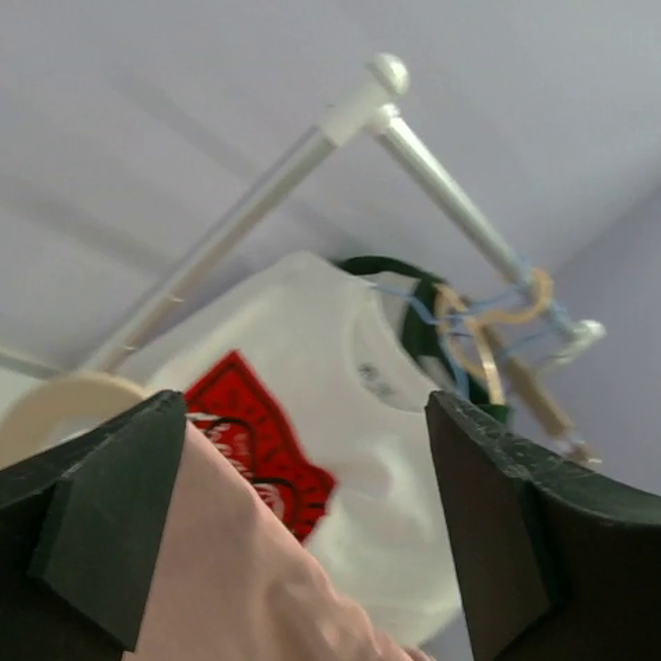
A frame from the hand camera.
distance camera the pink cloth at x=240, y=597
Give it in centimetres. Answer in a sentence.
The camera depth at the pink cloth at x=240, y=597 is 18.9 cm.
Exercise: find the lateral displacement from the fingertips to the pink cloth at x=240, y=597. Give it in centimetres. Answer in a sentence.
To be in line with the pink cloth at x=240, y=597, the fingertips should slide 2.4 cm to the left.
